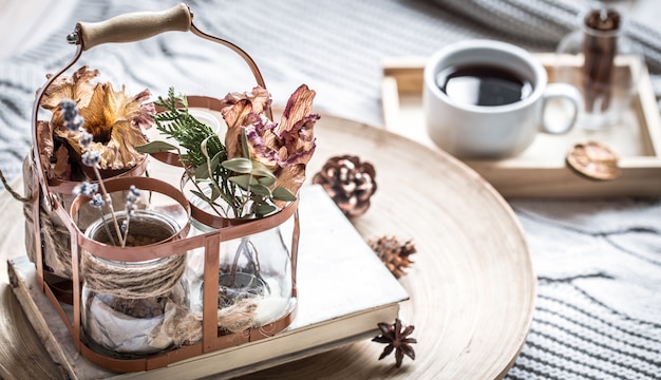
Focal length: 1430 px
open gripper how much for the star anise @ (396, 341), in millimetres? Roughly is fine. Answer in a sentence.
Answer:
I'd say 28 mm.
I'd like the distance from the camera to the glass jar @ (131, 290). Report lengths in millimetres. Roughly is fine. Answer in a sentence.
Answer:
It's about 773 mm away.
How much length does the glass jar @ (131, 290) have, in millimetres? Roughly is fine. Tell me briefly.
Answer:
Looks like 82 mm.
the white coffee cup @ (497, 118), width
Report lengths in millimetres. Roughly is fine. Answer in a sentence.
Answer:
It measures about 87 mm.
Quick check: width of the pine cone @ (347, 183), in millimetres? Roughly is fine. Tell me briefly.
Answer:
The pine cone @ (347, 183): about 44 mm.
What's the actual width across the glass jar @ (131, 290), in millimetres? Roughly is fine. Answer in a sentence.
Answer:
It measures about 59 mm.
